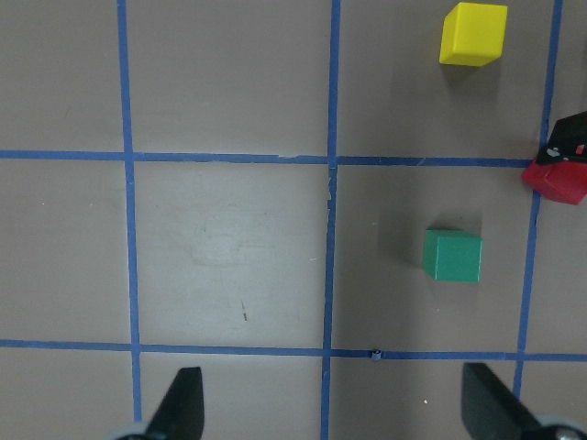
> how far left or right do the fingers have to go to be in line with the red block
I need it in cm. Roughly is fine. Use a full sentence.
Seen from the wrist camera, the red block is offset from the fingertips by 27 cm to the right.
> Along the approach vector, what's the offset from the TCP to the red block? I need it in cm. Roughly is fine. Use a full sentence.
Measured along the approach axis, the fingertips are short of the red block by 29 cm.
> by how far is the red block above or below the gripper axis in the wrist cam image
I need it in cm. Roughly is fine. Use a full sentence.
The end-effector-frame vertical offset from the gripper line to the red block comes out to 7 cm up.
